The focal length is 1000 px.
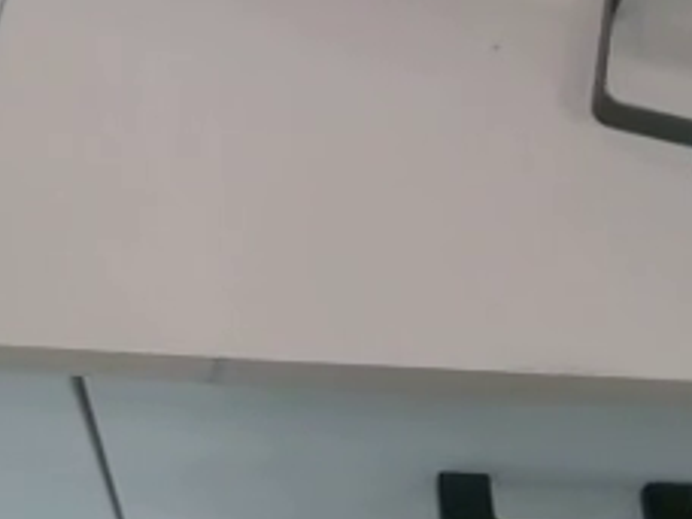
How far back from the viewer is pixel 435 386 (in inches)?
10.90

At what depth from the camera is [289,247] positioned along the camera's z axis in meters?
0.290

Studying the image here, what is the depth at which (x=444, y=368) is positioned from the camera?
10.70 inches

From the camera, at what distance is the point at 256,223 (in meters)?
0.295

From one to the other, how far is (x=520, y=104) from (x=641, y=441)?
12.0 centimetres

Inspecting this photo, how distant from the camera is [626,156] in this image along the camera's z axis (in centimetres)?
32.0

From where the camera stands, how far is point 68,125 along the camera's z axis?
1.021 ft

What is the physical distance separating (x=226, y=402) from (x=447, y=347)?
0.084 m

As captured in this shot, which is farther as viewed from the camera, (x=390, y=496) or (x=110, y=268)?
(x=390, y=496)

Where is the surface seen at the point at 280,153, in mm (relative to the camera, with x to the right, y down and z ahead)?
(-21, -33, 311)

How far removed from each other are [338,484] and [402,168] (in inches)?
5.54

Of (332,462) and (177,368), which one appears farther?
(332,462)

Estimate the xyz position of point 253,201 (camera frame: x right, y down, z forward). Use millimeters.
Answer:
(-28, -17, 299)

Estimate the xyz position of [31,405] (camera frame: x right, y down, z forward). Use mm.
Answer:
(-105, 49, 324)

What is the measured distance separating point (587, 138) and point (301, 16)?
0.107 meters

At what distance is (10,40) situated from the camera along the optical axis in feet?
1.085

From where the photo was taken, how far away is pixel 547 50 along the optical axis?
13.55 inches

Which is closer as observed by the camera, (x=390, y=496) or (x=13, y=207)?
(x=13, y=207)

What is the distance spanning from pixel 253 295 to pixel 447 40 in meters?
0.124

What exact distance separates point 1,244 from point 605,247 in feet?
0.584

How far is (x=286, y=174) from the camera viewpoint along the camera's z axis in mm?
306
